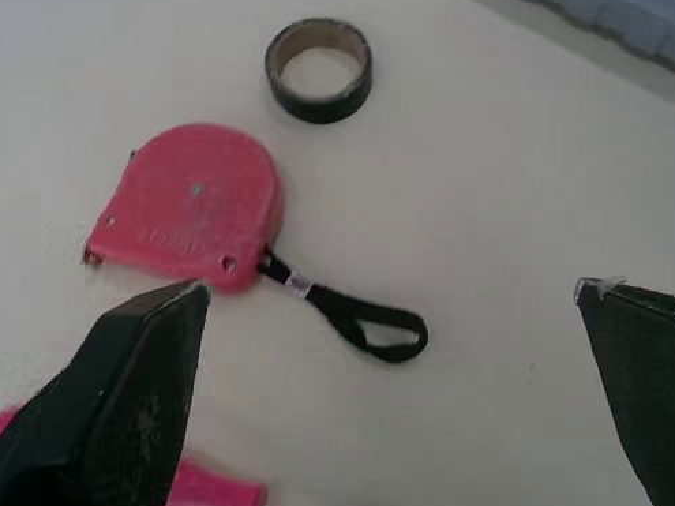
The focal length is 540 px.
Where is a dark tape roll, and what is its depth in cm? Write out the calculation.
Position in the image: (314, 32)
Endpoints: (266, 70), (371, 70)
Span in pixels = 371 − 266 = 105 px
Physical span ≈ 4.2 cm
Depth = focal length × physical span / span in pixels = 540 × 4.2 / 105 = 21.6 cm
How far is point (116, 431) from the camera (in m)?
0.062
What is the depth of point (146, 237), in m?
0.183
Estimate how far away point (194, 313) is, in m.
0.095
